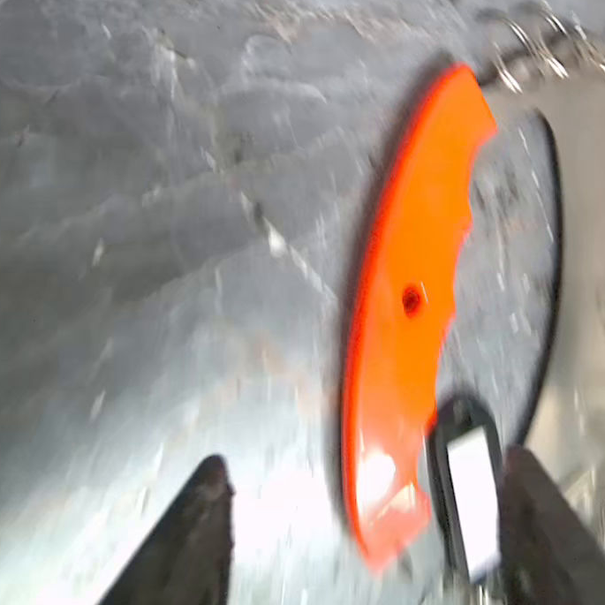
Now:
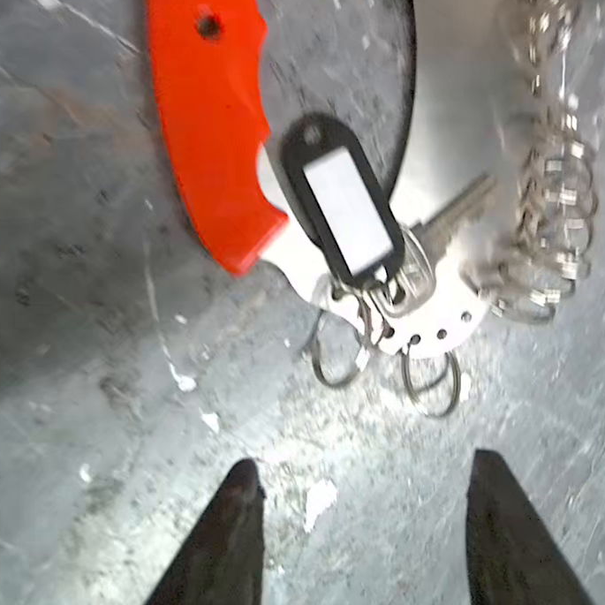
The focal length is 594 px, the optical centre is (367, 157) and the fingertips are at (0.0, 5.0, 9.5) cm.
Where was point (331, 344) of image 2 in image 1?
out of view
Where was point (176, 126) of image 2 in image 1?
[358, 401]
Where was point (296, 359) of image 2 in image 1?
out of view
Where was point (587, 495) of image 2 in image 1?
out of view
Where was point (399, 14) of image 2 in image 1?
[544, 298]
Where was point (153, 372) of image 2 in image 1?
out of view
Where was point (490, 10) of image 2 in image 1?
out of view
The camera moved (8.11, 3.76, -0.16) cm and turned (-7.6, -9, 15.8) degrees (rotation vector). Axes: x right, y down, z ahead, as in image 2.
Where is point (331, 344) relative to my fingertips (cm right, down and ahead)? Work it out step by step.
In image 1: out of view, so can't triangulate
Depth by eye ~ 17.0 cm
Right of the camera ~ -1.0 cm
Down from the camera ~ 5.0 cm
Offset = (right, down, depth) - fingertips = (-1.0, 5.0, 17.0) - (0.0, 5.0, 9.5) = (-1.0, 0.0, 7.5) cm
Would the fingertips close on that exact spot? no
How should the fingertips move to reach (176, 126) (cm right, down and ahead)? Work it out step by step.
In image 1: (358, 401)
Lens distortion: small
With the camera's turn undone = (358, 401) rotated by (7.6, 9, -15.8) degrees = (504, 298)
Shift in x = 504 - 176 = 328 px
Pixels from centre = 504 - 367 = 137 px
Depth = (focal length * move right - pixels from centre * move ahead) / shift = (594 * 8.11 - 137 * (-0.16)) / 328 = (4817.34 - (-21.92)) / 328 = 4839.26 / 328 = 14.8 cm
Right of the camera = (x - centre x) * depth / focal length = (176 - 367) * 14.8 / 594 = -4.8 cm
Down from the camera = (y - centre y) * depth / focal length = (126 - 157) * 14.8 / 594 = -0.8 cm
Offset = (right, down, depth) - fingertips = (-4.8, -0.8, 14.8) - (0.0, 5.0, 9.5) = (-4.8, -5.8, 5.3) cm
Would the fingertips close on that exact spot? no
